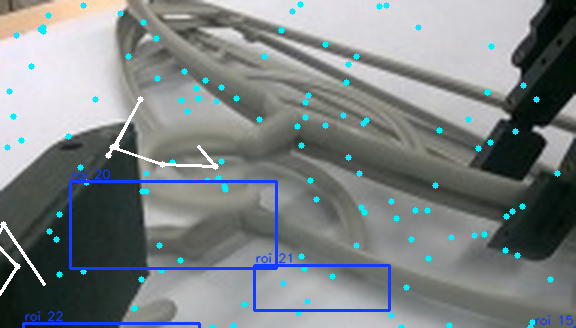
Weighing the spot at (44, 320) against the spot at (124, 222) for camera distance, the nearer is the spot at (44, 320).
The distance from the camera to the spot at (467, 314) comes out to 0.27 meters.
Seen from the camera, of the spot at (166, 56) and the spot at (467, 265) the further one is the spot at (166, 56).
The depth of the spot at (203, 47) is 0.45 meters.
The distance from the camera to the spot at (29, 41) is 0.48 meters.
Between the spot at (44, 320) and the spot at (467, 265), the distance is 0.24 meters.
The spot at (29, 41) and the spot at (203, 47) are 0.13 meters apart.
